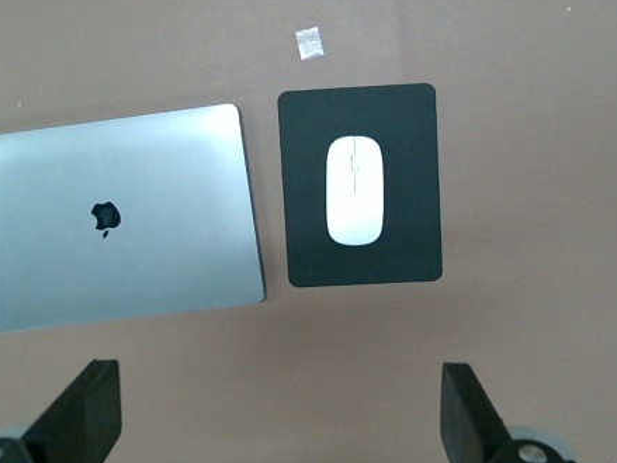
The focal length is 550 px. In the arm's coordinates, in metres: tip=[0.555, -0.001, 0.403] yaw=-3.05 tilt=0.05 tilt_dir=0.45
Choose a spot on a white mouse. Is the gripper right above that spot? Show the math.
White mouse: at (354, 197)
Where the gripper would land: (324, 189)
Error right in the picture ≈ 0.030 m
Error up in the picture ≈ -0.008 m
Picture right, in the arm's axes = (cos(yaw), sin(yaw)) = (cos(-3.05), sin(-3.05)) = (-0.996, -0.091)
Picture up, in the arm's axes = (-sin(yaw), cos(yaw)) = (0.091, -0.996)
Move = error right × picture right + error up × picture up = 0.030 × (-0.996, -0.091) + (-0.008) × (0.091, -0.996) = (-0.031, 0.005) m
New position = tip + move = (0.555, -0.001) + (-0.031, 0.005) = (0.524, 0.004) m
Length of the move = √((-0.031)² + 0.005²) = 0.031 m
Lined up (within 0.02 m)? 0.031 ≥ 0.02, so no
